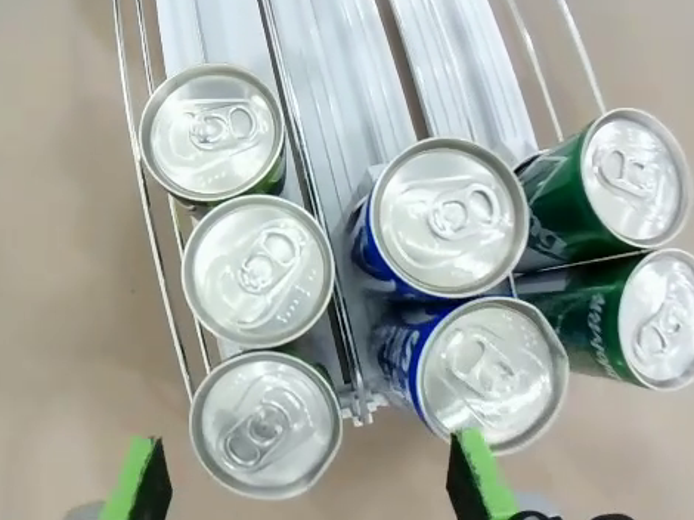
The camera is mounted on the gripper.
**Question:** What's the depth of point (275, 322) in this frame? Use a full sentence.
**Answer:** In camera coordinates, point (275, 322) has a depth of 7 in.

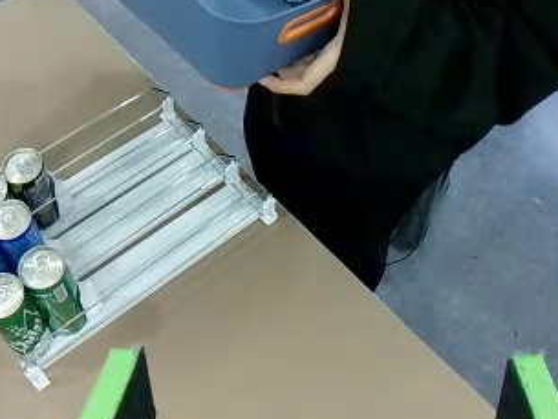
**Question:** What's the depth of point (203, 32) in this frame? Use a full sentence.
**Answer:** In camera coordinates, point (203, 32) has a depth of 23 in.

